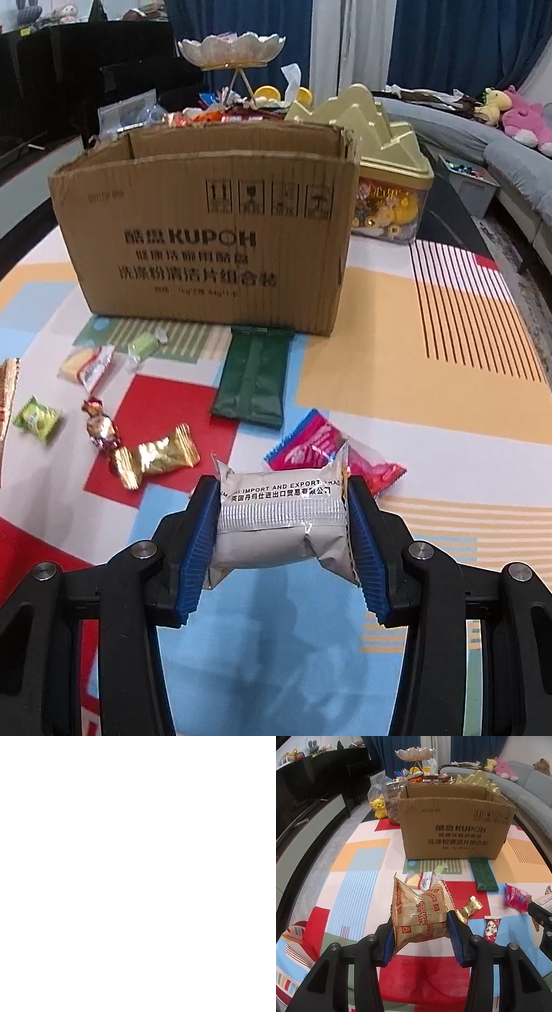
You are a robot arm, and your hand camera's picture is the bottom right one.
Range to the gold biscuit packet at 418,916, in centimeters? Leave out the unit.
9.2
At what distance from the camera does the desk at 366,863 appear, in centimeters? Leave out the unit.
33.1
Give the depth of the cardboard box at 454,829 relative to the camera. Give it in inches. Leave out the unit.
9.0
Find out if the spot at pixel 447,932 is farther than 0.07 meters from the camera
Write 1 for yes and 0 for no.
1
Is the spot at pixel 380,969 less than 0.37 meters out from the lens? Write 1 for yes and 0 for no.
1
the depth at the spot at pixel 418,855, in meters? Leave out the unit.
0.293
